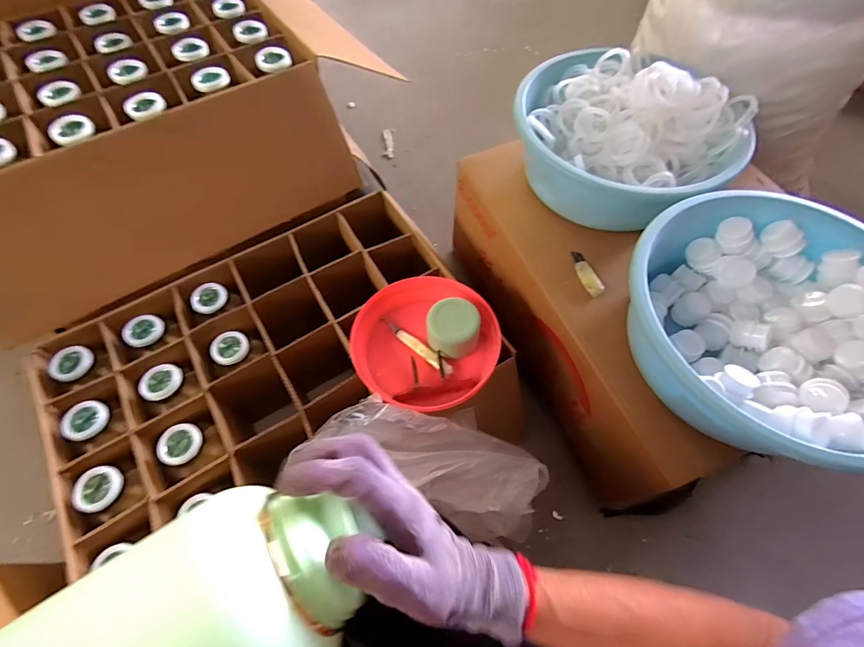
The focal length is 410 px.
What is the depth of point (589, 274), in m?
0.666
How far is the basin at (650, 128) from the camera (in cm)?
69.0
